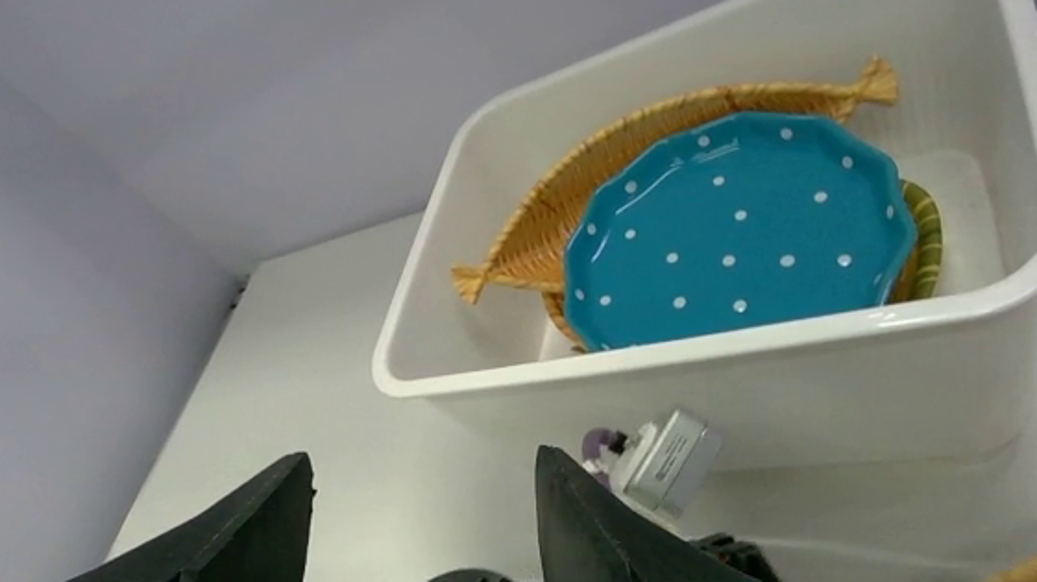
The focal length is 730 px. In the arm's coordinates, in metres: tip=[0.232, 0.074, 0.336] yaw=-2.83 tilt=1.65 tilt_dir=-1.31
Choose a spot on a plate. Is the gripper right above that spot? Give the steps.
Plate: pixel (760, 217)
Going straight down, the gripper lands: below the picture
Offset right in the picture ≈ 0.091 m
Offset up in the picture ≈ 0.280 m
Picture right, in the arm's axes = (cos(yaw), sin(yaw)) = (cos(-2.83), sin(-2.83)) = (-0.952, -0.307)
Picture up, in the arm's axes = (-sin(yaw), cos(yaw)) = (0.307, -0.952)
Move = offset right × picture right + offset up × picture up = 0.091 × (-0.952, -0.307) + 0.280 × (0.307, -0.952) = (-0.001, -0.294) m
New position = tip + move = (0.232, 0.074) + (-0.001, -0.294) = (0.231, -0.220) m
Distance to move = √((-0.001)² + (-0.294)²) = 0.294 m
Lined up (within 0.02 m)? 0.294 ≥ 0.02, so no
